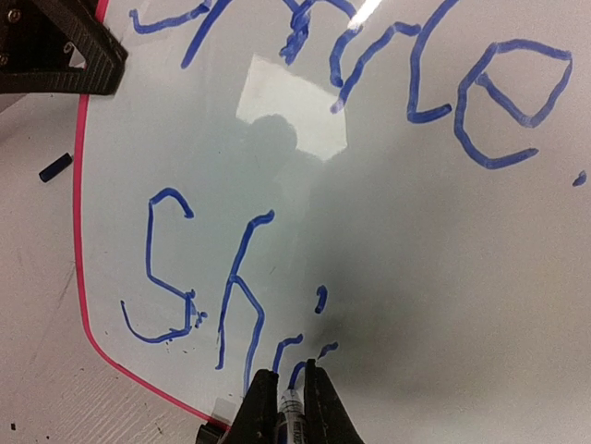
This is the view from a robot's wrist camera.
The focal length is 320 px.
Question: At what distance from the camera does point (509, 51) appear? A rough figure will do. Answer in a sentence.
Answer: From the look of it, point (509, 51) is 7 centimeters from the camera.

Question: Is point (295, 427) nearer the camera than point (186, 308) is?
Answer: Yes

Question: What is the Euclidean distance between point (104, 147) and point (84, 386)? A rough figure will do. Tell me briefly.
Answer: The Euclidean distance from point (104, 147) to point (84, 386) measures 18 centimeters.

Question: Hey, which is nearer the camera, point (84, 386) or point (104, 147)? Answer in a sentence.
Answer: Out of point (84, 386) and point (104, 147), closest to the camera is point (104, 147).

